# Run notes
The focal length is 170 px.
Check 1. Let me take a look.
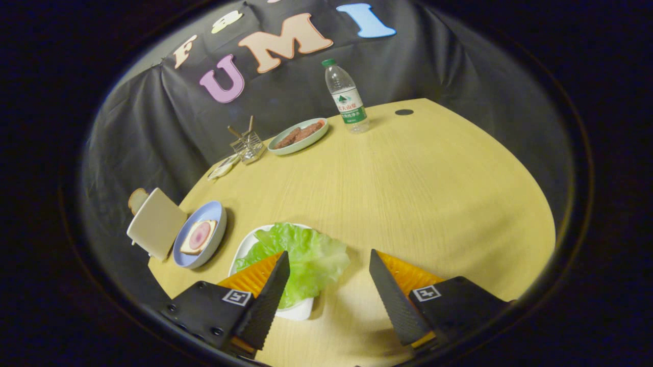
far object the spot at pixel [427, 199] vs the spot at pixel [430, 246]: the spot at pixel [427, 199]
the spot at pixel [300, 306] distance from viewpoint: 13.5 centimeters
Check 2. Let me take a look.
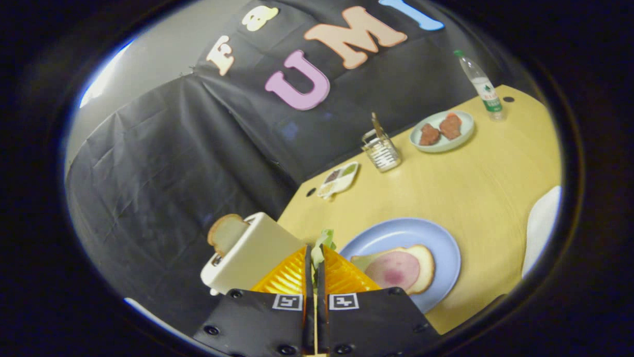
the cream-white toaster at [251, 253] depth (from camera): 24.4 centimeters
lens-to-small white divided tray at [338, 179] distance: 59.8 centimeters
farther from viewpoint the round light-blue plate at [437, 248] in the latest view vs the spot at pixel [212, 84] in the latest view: the spot at pixel [212, 84] in the latest view
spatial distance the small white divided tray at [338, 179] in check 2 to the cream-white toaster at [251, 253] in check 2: 42.4 centimeters
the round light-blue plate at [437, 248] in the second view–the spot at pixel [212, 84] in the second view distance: 142.6 centimeters
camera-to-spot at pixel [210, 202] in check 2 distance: 73.9 centimeters
